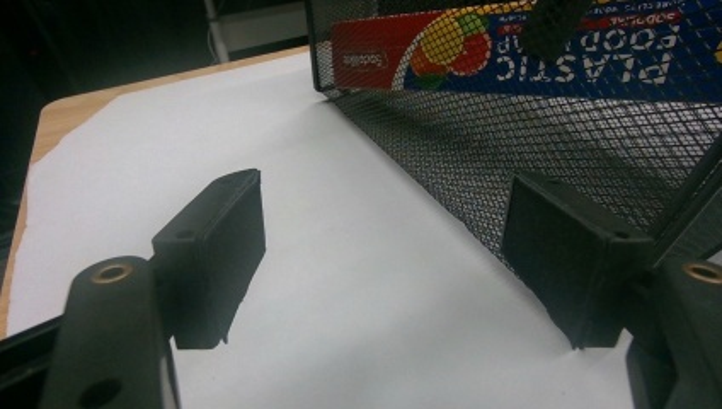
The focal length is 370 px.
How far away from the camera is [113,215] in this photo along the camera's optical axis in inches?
9.76

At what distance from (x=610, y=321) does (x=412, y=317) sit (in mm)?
115

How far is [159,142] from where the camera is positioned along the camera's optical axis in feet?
1.042

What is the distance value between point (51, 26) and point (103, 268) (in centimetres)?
166.3

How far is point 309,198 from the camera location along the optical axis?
256 millimetres

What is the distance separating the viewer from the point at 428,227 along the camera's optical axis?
23.3cm

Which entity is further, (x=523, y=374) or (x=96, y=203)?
(x=96, y=203)

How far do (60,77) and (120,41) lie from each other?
0.276 m

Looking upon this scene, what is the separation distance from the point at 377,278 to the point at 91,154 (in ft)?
0.883

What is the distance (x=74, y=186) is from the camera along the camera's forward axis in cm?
27.4

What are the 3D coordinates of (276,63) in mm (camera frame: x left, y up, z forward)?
(101, 171, 449)

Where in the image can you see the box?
(511,55)

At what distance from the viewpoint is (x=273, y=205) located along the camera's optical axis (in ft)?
0.828

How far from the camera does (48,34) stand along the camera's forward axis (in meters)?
1.240

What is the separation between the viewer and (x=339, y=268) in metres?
0.210

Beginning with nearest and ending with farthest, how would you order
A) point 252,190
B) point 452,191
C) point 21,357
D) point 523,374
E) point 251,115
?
point 21,357 → point 252,190 → point 523,374 → point 452,191 → point 251,115

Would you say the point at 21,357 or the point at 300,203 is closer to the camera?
the point at 21,357

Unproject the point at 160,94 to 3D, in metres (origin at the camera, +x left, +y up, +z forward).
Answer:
(0.212, 0.116, 0.391)
